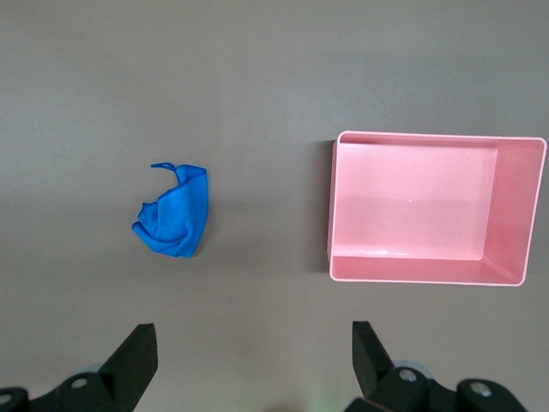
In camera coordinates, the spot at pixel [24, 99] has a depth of 602 mm.
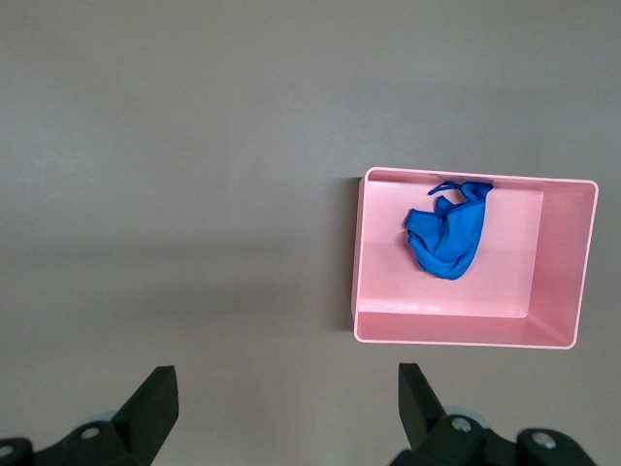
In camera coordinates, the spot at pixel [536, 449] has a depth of 92 mm.
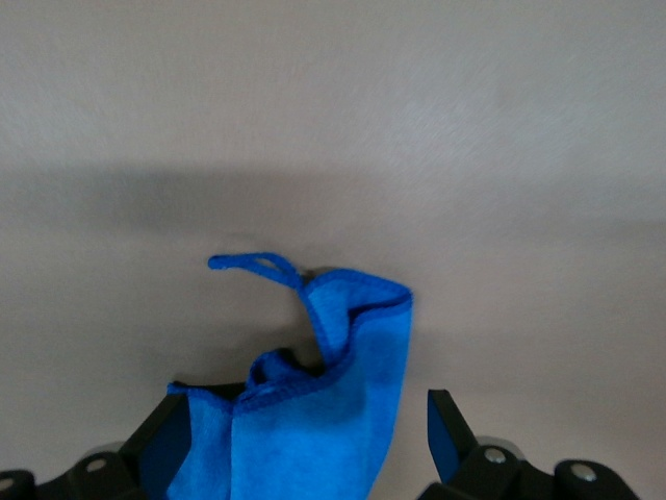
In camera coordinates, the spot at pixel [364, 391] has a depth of 190 mm.
